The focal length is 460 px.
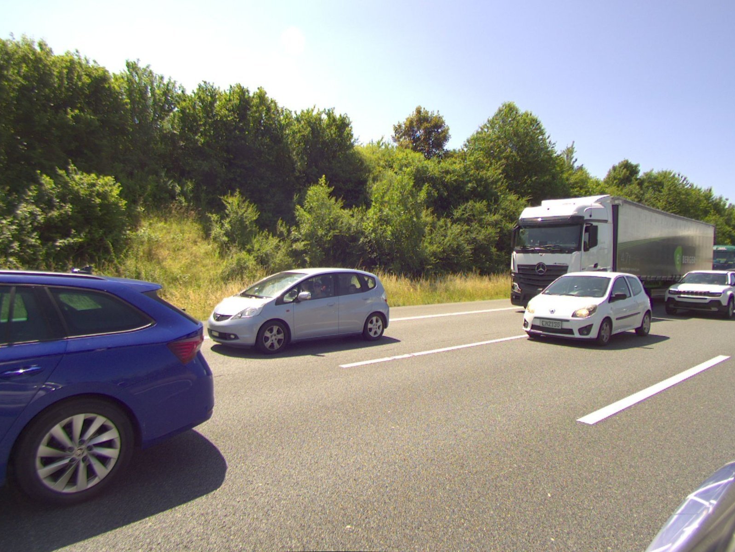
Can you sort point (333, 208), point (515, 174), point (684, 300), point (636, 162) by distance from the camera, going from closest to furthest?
point (684, 300) → point (333, 208) → point (515, 174) → point (636, 162)

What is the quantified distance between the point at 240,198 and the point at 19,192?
9950mm

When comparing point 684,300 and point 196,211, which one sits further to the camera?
point 196,211

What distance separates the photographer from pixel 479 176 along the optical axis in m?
33.2

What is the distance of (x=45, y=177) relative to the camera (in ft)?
50.3

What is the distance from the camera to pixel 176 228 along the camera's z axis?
20.3 metres

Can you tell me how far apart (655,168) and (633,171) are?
13.3m

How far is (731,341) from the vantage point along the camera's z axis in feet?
33.7

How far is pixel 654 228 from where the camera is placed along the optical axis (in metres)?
18.9

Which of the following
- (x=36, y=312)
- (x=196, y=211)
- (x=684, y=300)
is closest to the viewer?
(x=36, y=312)

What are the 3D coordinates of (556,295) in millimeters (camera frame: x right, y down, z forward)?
(4091, 402, 10229)

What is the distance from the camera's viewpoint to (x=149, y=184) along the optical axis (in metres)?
21.4

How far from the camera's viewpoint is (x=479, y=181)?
33.5m

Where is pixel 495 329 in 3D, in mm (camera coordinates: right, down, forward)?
(3155, 1278, 11602)

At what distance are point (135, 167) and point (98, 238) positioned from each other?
21.3ft

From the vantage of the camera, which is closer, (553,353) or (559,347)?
(553,353)

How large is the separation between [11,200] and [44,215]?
1.08m

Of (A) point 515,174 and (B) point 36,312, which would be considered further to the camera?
(A) point 515,174

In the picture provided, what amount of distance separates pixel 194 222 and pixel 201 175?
4607 mm

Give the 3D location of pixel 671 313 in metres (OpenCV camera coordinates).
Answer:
(10.33, 1.24, 16.31)

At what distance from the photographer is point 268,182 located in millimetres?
25745

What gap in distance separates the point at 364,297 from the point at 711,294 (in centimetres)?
1274

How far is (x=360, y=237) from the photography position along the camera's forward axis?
977 inches
